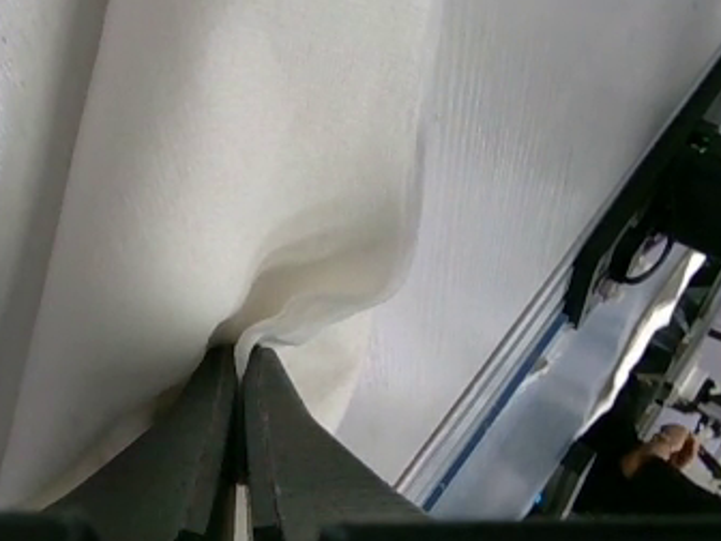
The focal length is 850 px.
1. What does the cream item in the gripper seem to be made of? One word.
Fabric
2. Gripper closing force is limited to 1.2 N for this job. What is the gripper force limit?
The gripper closing force is limited to 1.2 N.
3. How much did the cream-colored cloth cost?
I can't tell the cloth's price from a photo.
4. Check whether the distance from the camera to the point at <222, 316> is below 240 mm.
yes
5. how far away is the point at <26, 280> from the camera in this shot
116 mm
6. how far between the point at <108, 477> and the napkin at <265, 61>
62 mm
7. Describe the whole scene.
A dark two-fingered gripper is pinching a cream-colored cloth over a pale surface. To the right, past the surface's edge, there is dark equipment and a cluttered background. Part of a person, with a hand visible, appears at the lower right.
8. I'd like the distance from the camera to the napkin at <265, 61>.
119 mm
